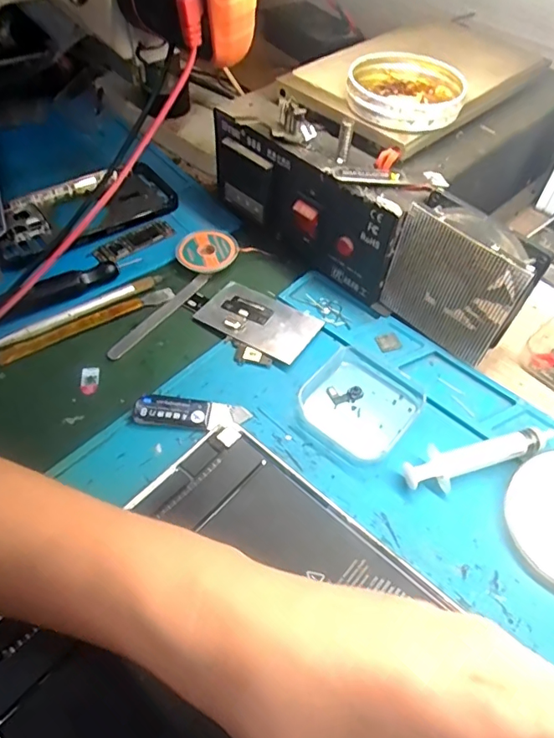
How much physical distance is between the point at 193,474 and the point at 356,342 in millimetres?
137

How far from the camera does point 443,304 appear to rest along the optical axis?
323 mm

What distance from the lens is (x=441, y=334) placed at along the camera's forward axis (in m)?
0.337

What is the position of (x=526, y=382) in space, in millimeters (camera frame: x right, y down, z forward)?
(164, 9, 333)

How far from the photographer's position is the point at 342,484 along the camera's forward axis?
0.279m

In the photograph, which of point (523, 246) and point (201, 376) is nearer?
point (523, 246)

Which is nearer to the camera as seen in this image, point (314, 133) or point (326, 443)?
point (326, 443)

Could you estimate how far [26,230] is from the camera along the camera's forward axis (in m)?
0.377

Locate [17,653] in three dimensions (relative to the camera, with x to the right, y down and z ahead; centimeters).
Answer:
(-11.3, 12.4, 22.1)

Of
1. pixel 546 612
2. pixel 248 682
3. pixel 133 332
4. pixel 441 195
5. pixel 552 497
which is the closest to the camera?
pixel 248 682

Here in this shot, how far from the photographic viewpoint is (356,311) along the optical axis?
1.161 feet

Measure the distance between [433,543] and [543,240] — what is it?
282 mm

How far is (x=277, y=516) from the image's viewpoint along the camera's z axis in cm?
26.3

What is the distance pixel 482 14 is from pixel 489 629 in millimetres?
531

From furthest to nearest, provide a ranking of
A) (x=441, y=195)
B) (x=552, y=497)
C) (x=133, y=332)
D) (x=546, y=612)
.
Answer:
1. (x=133, y=332)
2. (x=441, y=195)
3. (x=552, y=497)
4. (x=546, y=612)

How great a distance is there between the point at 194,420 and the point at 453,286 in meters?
0.176

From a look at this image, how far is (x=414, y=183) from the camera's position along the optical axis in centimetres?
30.6

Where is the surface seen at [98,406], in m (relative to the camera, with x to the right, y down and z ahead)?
(-0.109, 0.023, 0.308)

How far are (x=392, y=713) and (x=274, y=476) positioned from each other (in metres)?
0.151

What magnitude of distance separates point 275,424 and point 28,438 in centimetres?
14.0

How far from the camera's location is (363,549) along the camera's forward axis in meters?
0.255

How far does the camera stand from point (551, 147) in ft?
1.288

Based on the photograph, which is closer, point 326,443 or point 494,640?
point 494,640
